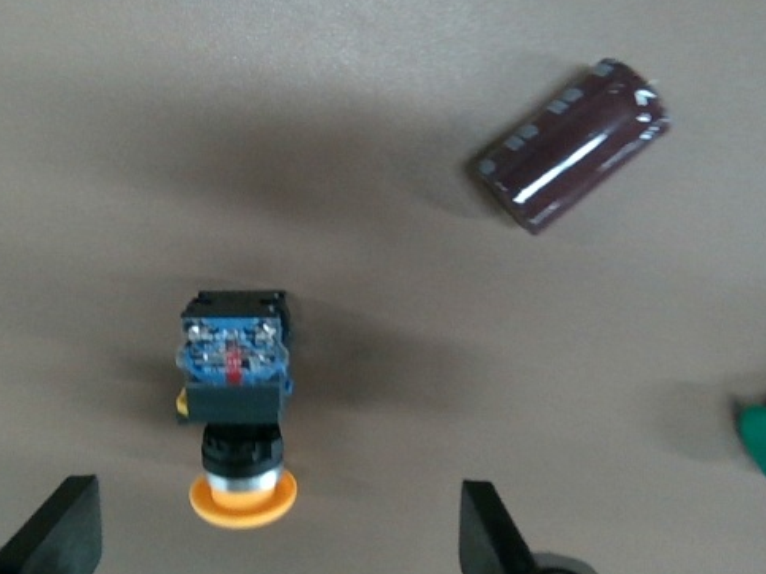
- depth of the small maroon cylinder at column 605, row 118: 7.1 in
- max dimension of the small maroon cylinder at column 605, row 118: 2.1 in
- the small maroon cylinder at column 605, row 118 width estimate: 1.1 in
